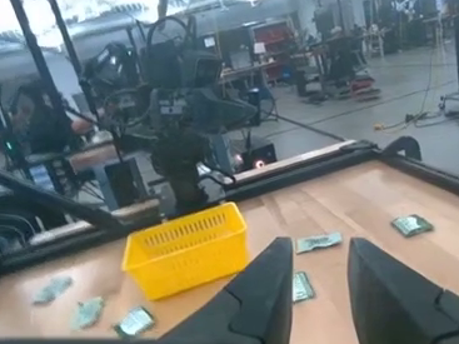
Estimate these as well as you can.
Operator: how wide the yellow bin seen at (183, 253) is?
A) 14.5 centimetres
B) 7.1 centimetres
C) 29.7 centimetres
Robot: A) 14.5 centimetres
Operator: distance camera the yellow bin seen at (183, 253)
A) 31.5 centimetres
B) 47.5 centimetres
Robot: B) 47.5 centimetres
